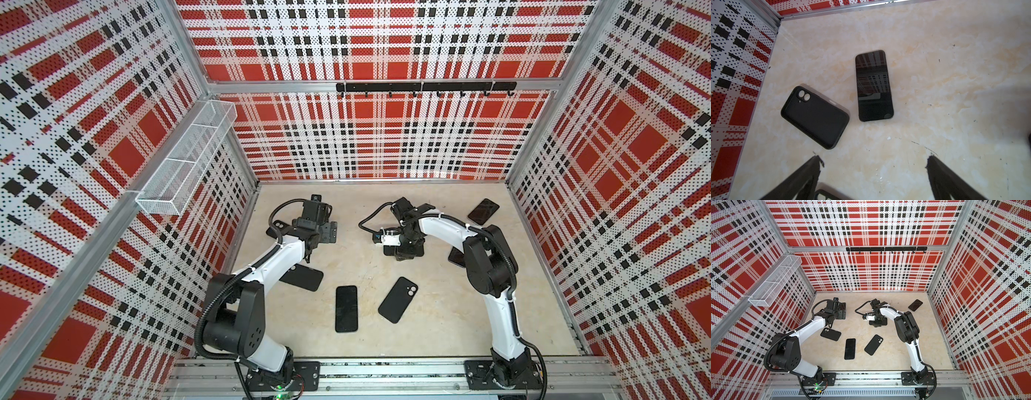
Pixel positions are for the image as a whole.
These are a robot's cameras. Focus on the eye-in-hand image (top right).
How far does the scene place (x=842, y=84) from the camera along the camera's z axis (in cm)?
25.8

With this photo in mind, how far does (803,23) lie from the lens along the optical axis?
330 mm

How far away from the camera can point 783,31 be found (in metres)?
0.333

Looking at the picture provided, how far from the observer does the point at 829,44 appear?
0.296 meters

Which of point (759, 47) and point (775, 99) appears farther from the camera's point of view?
point (759, 47)

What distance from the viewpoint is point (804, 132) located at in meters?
0.230

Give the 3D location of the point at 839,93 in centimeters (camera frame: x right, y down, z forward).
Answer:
(-7.7, -1.0, 25.2)

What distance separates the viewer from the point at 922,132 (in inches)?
8.16

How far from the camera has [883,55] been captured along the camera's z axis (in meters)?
0.251

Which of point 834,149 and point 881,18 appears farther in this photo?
point 881,18

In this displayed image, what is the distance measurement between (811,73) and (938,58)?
11.69 inches

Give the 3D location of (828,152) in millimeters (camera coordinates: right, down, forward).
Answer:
(-88, 99, 222)

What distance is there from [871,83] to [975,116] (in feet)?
0.656

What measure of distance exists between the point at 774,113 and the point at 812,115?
0.102 metres

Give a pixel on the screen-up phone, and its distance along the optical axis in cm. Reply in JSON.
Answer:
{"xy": [874, 86], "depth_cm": 23.6}

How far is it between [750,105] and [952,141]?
514mm

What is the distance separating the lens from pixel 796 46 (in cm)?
30.9

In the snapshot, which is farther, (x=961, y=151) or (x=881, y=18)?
(x=881, y=18)
